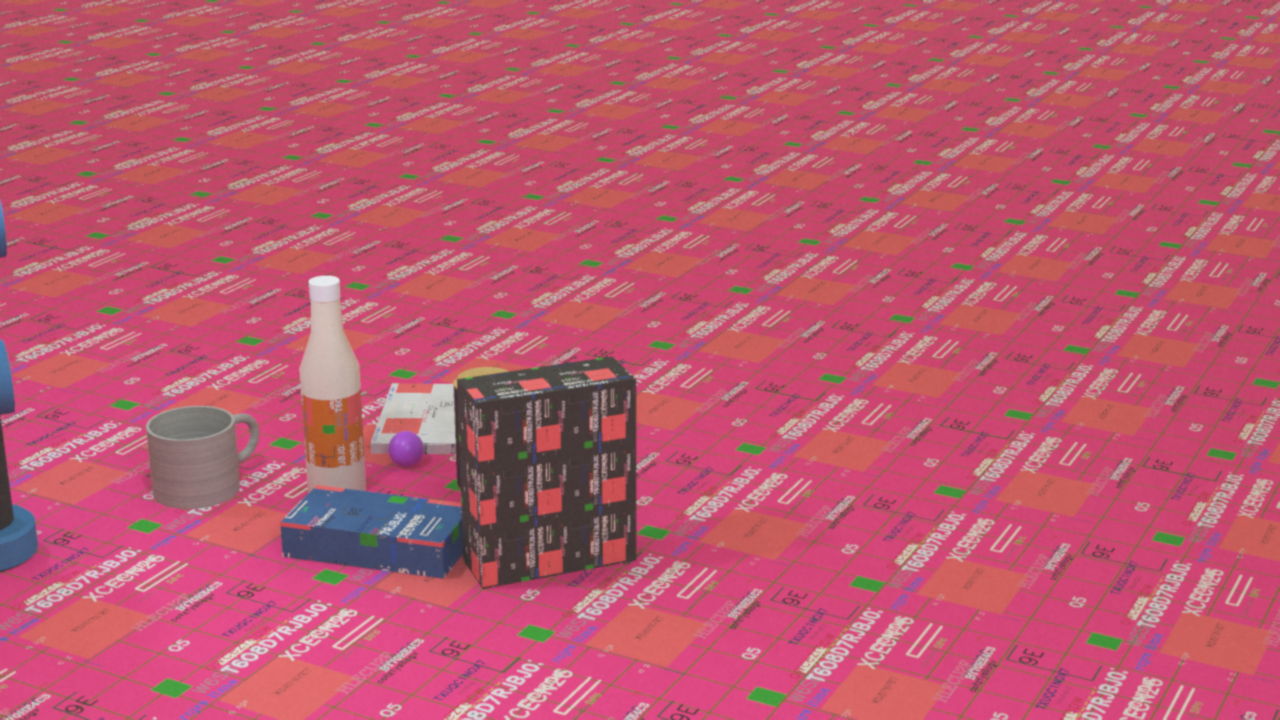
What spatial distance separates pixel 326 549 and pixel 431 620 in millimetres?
157

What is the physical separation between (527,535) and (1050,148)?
66.52 inches

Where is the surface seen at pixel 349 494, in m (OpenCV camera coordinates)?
(-0.287, 0.133, 1.966)

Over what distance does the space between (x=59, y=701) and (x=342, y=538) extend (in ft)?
1.06

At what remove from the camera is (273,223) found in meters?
2.90

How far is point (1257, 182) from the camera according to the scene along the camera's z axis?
3.09 m

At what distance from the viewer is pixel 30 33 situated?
406.1 cm

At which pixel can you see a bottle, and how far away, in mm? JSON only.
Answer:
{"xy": [331, 395], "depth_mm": 1993}

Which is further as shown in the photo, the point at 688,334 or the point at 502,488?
the point at 688,334

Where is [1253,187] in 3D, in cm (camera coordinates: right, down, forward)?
(94.7, -26.6, 306.9)

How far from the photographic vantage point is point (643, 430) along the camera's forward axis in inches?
86.95

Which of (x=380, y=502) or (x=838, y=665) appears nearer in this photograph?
(x=838, y=665)

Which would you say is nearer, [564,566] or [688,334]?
[564,566]

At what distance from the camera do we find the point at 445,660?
5.728 ft

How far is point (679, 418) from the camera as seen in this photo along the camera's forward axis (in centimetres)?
223.9

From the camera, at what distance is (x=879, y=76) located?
12.231 feet

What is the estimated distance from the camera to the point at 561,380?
1.84 meters

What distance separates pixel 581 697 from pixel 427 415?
603 millimetres
